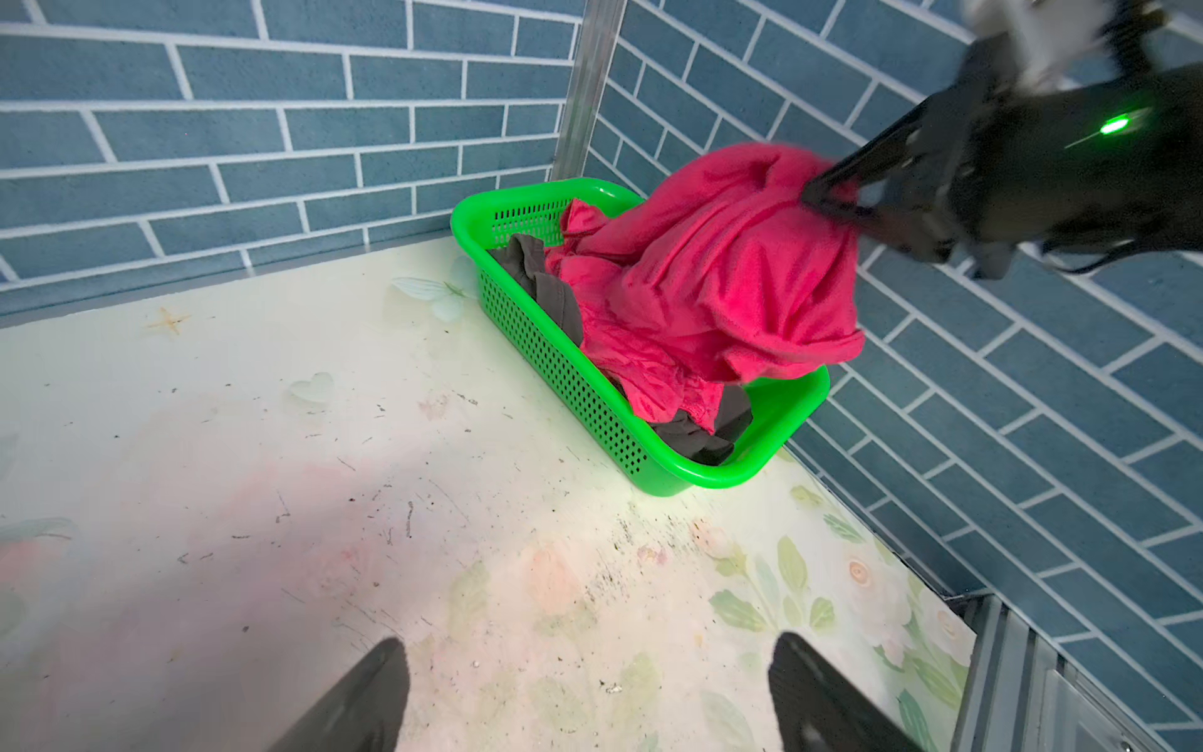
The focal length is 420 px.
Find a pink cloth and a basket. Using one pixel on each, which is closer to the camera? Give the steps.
Pink cloth: at (712, 283), depth ≈ 30.6 cm
Basket: at (490, 215), depth ≈ 43.2 cm
Depths: 30.6 < 43.2
Answer: pink cloth
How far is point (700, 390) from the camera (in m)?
0.365
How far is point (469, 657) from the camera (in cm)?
28.9
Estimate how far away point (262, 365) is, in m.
0.364
